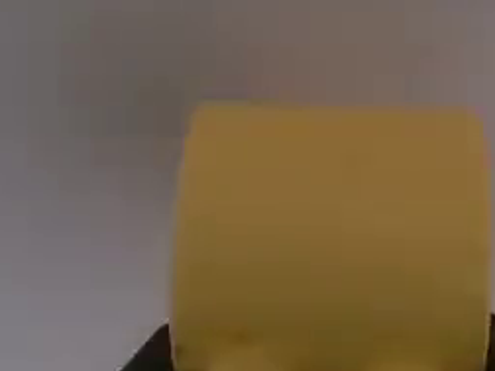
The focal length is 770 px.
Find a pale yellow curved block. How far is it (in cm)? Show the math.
Pixel: (330, 305)
Edge pixels: (171, 324), (488, 324)
Span in the image = 488 - 171 = 317 px
Actual span ≈ 3.3 cm
Distance = focal length × actual span / span in the image = 770 × 3.3 / 317 = 8.0 cm
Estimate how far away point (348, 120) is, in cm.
8.9
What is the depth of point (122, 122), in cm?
11.7
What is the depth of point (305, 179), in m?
0.082
